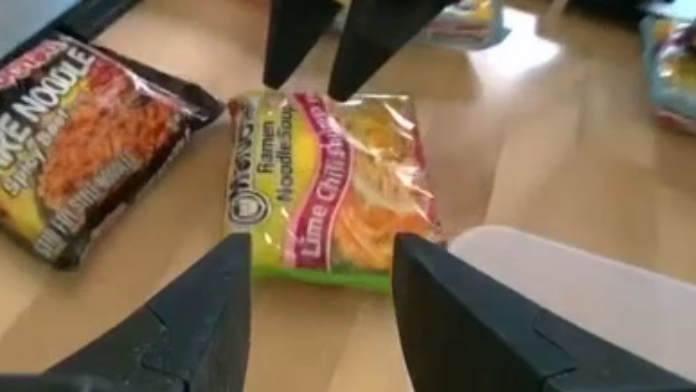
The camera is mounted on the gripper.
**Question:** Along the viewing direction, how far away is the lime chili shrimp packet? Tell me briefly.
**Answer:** Roughly 290 millimetres.

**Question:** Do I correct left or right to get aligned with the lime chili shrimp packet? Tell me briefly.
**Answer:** Right, as far as I can tell.

